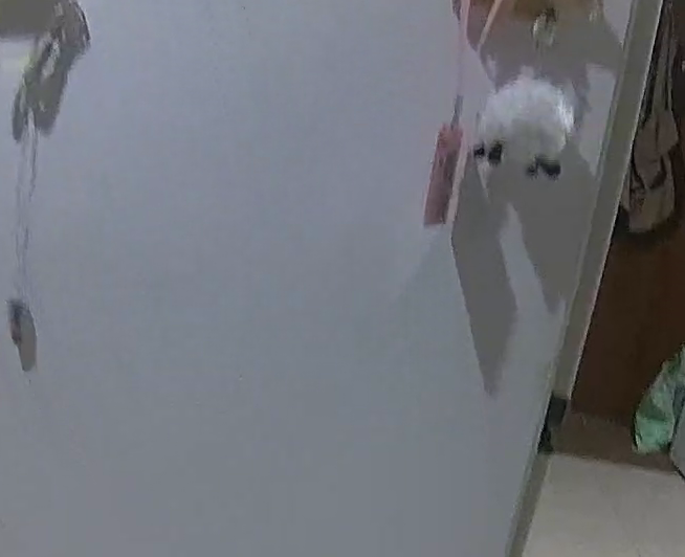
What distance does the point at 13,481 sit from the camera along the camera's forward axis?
880 mm

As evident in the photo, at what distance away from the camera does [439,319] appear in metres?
0.826

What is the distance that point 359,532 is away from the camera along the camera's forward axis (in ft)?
2.865

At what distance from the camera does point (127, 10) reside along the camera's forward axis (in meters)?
0.782

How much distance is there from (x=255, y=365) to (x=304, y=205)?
18.2 centimetres

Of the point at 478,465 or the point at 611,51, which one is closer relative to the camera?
the point at 611,51

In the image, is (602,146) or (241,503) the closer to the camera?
(602,146)

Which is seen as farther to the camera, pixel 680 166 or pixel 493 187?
pixel 680 166

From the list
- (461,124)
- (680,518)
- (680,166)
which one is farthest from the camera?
(680,166)

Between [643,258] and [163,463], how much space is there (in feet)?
8.084

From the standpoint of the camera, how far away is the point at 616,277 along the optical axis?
2.914 metres

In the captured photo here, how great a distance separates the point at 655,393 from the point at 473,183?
2329 mm

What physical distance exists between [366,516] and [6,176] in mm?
570

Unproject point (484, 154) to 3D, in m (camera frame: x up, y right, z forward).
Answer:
(0.130, 0.138, 0.779)

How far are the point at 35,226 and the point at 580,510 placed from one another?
1.927 metres

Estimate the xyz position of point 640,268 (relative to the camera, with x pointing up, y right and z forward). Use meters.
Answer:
(0.082, 1.141, 2.905)

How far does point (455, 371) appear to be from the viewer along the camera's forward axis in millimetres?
834

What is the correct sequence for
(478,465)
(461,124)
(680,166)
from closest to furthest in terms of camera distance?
(461,124) → (478,465) → (680,166)

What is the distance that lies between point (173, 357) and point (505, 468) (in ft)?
1.287

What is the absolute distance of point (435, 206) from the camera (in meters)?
0.787

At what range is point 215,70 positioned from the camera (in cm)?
78.9

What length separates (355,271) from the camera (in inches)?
32.27

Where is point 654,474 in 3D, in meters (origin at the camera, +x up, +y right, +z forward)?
(-0.672, 1.132, 2.615)
